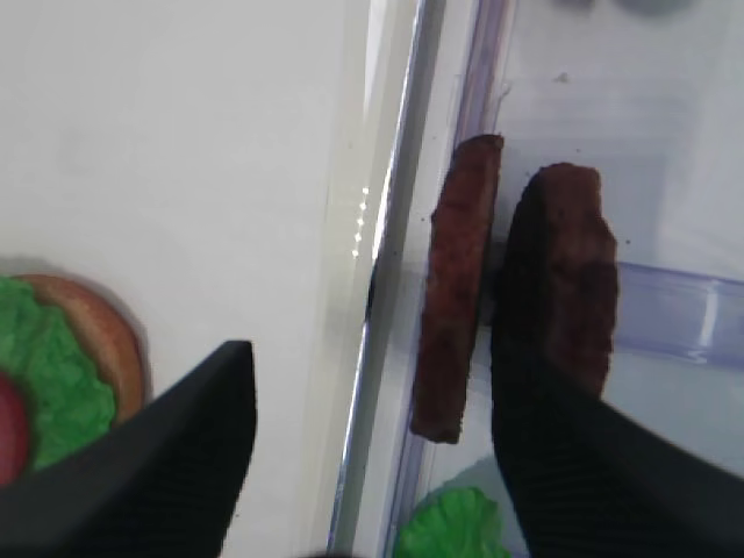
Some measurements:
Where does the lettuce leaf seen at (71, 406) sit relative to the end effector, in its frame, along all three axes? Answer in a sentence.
Along the gripper's own axes, the lettuce leaf seen at (71, 406) is offset from the fingertips by 11.7 cm left, 6.6 cm down and 8.2 cm forward.
